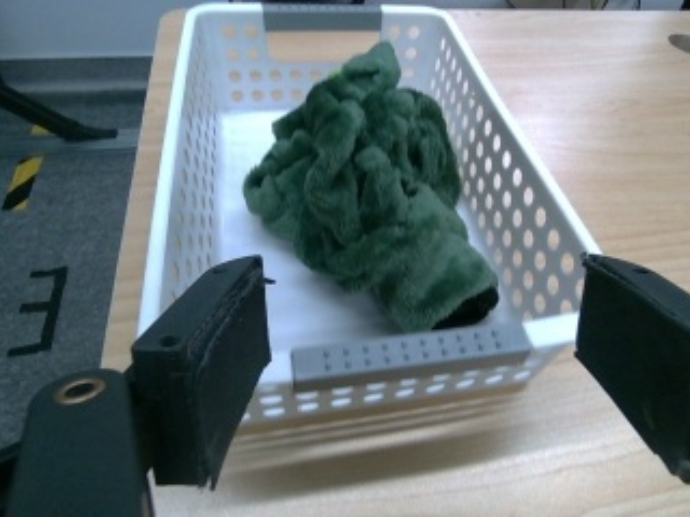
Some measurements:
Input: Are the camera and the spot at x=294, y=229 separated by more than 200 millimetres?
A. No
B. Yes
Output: B.
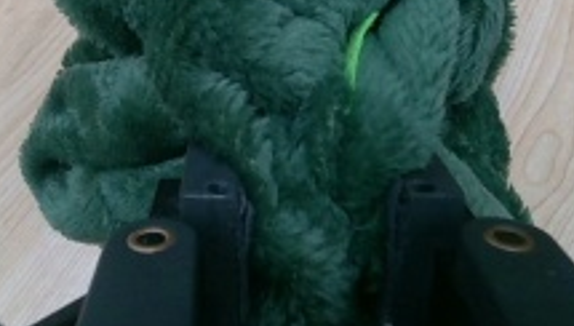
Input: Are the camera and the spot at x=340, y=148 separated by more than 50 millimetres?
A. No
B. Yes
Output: B.
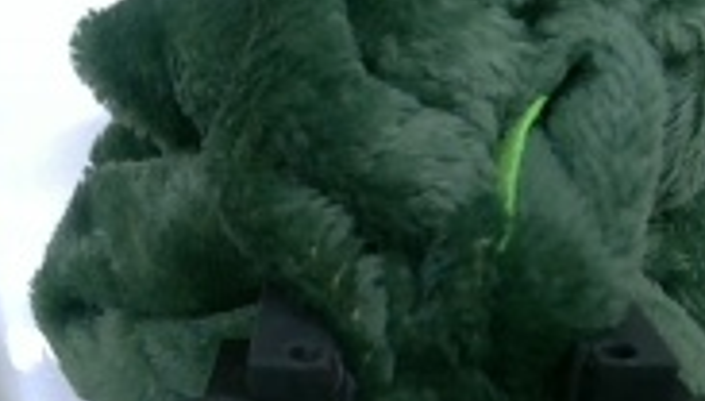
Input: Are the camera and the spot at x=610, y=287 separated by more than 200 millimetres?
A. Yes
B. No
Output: B.
